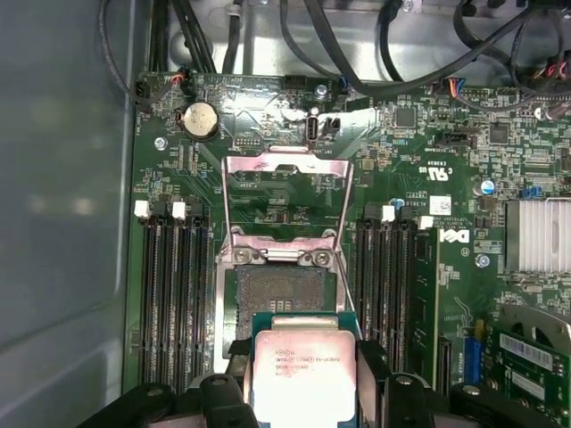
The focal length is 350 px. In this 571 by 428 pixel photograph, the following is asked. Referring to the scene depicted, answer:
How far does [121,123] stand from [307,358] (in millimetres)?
163

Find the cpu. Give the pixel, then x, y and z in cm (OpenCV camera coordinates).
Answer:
[299,367], at (0.5, 5.9, 13.8)

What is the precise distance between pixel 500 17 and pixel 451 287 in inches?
7.23

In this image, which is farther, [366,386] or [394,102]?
[394,102]

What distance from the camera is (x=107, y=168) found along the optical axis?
18.7 centimetres

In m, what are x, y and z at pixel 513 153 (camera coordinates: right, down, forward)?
(0.141, -0.040, 0.216)

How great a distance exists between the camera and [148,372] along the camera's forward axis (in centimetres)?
20.6

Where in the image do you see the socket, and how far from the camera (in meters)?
[277,299], 0.207 meters

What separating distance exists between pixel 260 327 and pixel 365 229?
90 mm

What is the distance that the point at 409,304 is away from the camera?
0.207m

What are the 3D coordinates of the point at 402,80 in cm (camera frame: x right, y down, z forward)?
(7.3, -8.6, 21.9)

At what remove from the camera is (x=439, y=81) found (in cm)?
21.2

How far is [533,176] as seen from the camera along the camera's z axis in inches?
8.51

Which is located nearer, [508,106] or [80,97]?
[80,97]

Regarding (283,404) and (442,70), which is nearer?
(283,404)

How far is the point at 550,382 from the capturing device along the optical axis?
0.494ft

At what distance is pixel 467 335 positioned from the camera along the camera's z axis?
21.2cm

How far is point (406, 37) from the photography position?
0.759 feet

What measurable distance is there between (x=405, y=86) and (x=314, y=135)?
6.3 centimetres
